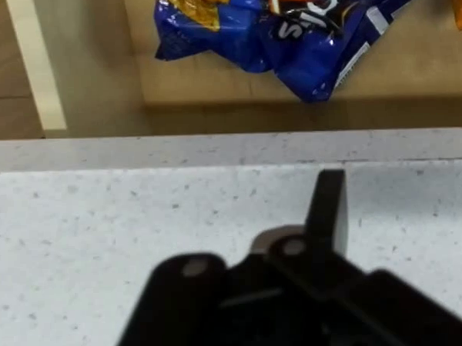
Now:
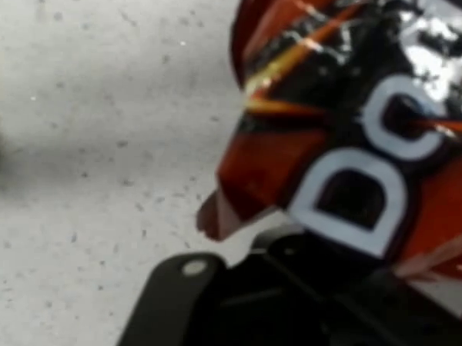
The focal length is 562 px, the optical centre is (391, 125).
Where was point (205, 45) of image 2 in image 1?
out of view
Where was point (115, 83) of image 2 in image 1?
out of view
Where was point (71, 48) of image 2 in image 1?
out of view
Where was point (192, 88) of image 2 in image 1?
out of view
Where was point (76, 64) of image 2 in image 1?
out of view
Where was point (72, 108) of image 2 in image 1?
out of view
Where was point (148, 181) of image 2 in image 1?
out of view
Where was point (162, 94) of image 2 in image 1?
out of view
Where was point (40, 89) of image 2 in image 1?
out of view
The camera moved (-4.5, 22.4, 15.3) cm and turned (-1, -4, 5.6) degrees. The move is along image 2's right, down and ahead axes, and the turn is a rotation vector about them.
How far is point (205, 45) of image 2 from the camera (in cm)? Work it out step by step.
Match in image 1: out of view, so can't triangulate
Depth ≈ 16.1 cm
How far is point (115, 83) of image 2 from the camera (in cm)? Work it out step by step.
Match in image 1: out of view, so can't triangulate
Depth ≈ 16.7 cm
